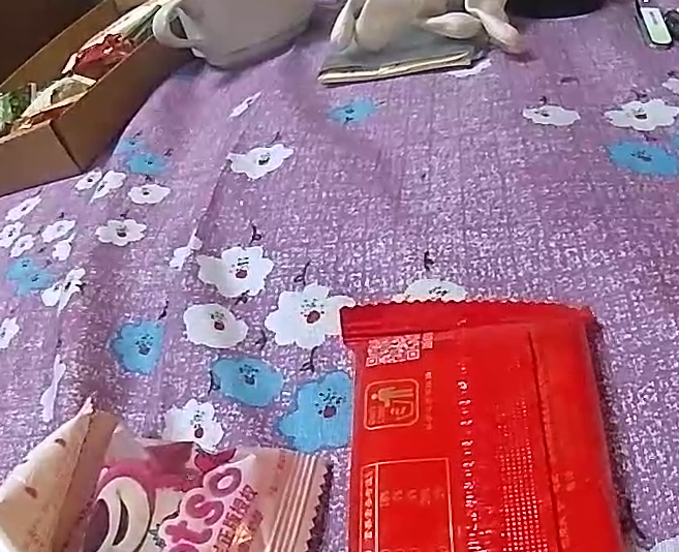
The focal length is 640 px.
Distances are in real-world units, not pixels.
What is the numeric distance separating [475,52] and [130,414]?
222 millimetres

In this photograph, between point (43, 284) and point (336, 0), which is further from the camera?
point (336, 0)

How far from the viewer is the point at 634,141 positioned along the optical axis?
0.21m

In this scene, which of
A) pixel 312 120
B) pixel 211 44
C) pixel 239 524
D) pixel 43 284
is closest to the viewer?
pixel 239 524

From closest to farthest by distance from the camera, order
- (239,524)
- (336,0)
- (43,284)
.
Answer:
(239,524)
(43,284)
(336,0)

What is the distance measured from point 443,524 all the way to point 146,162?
240 mm

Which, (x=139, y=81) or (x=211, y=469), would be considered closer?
(x=211, y=469)

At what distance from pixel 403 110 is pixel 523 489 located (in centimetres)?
19.4

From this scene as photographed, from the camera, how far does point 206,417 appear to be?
168mm

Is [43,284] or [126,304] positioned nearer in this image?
[126,304]

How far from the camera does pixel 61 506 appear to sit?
0.439 feet

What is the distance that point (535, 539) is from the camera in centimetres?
10.7

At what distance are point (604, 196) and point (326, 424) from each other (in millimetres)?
113

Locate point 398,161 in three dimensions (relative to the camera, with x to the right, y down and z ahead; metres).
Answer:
(0.020, -0.043, 0.237)

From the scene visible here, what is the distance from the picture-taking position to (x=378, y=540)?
0.12 meters

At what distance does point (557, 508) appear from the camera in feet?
0.36

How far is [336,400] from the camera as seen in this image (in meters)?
0.16

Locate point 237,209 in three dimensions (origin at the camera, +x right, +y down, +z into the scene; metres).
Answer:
(-0.038, -0.026, 0.235)

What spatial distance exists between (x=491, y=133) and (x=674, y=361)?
0.13 meters

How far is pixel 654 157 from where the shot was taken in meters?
0.20

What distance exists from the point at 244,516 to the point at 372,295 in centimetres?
7.6

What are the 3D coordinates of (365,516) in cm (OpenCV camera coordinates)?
(0.4, 4.8, 12.1)

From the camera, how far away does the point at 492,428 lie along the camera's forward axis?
0.13 meters
